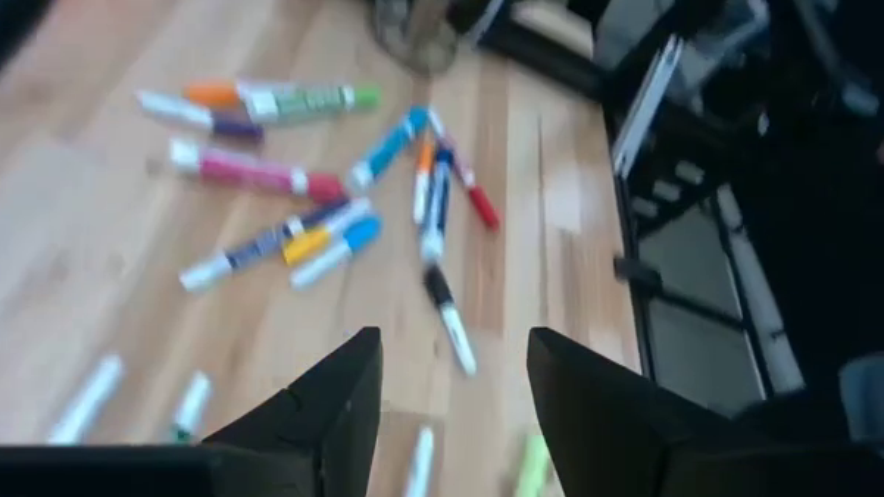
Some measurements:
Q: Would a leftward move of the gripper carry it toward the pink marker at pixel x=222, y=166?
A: Yes
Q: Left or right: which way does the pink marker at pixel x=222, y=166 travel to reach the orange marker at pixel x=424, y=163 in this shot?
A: right
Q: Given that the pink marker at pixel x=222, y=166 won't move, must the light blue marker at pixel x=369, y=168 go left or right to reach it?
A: left
